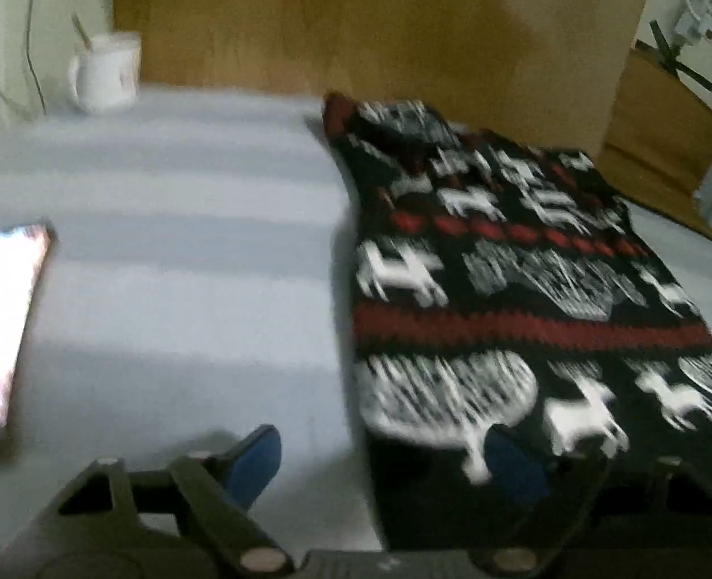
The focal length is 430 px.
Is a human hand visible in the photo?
No, there is no human hand visible.

Of the black knitted sweater at (522, 296) and the wooden headboard at (378, 15), is the latter farther from the camera?
Yes

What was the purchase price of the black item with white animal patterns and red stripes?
It cannot be determined from the photo.

From the camera, how far is the grey-striped bed sheet at (179, 199), in millimetres?
298

Judging from the image, how far is the black knitted sweater at (522, 296) from the spot at (664, 129), in millimetres?
660

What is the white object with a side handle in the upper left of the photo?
A white mug.

